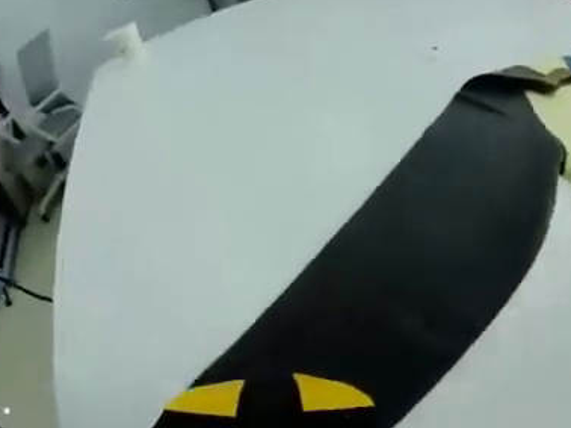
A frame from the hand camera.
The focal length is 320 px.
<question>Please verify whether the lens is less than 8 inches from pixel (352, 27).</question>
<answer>no</answer>
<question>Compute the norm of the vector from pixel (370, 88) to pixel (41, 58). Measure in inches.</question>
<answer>72.6 inches</answer>
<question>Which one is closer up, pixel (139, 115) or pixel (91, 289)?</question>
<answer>pixel (91, 289)</answer>
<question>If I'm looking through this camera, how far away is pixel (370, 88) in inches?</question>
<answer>12.2 inches</answer>
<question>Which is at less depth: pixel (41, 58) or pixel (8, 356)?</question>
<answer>pixel (8, 356)</answer>
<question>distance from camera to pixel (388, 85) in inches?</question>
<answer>12.2 inches</answer>
